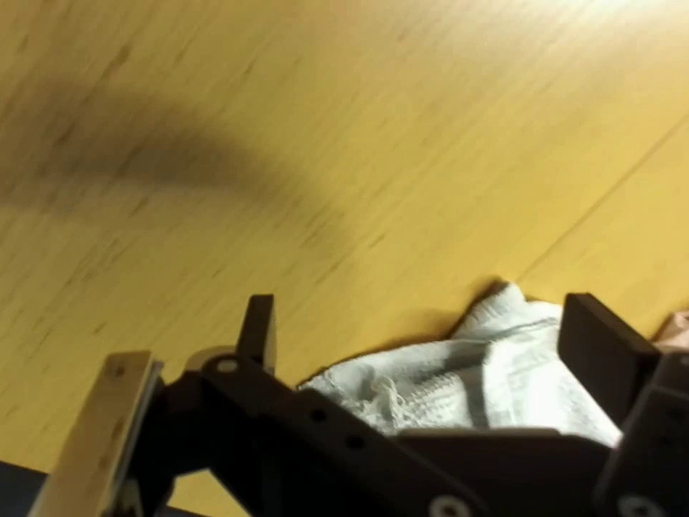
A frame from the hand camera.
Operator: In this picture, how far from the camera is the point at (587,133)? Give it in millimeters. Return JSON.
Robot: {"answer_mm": 280}
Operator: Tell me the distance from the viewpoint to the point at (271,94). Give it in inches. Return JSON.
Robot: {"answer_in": 9.1}
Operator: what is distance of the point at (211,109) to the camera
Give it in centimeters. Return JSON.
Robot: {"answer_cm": 22.8}
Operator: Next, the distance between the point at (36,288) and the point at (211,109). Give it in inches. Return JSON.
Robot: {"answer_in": 4.8}
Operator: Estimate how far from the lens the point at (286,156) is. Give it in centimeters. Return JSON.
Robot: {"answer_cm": 24.7}
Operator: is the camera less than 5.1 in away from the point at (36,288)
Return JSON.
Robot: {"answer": false}
